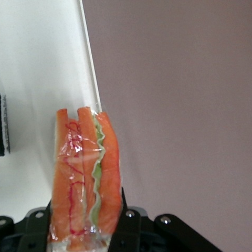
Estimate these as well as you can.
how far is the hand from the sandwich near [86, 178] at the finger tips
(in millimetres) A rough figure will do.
42 millimeters
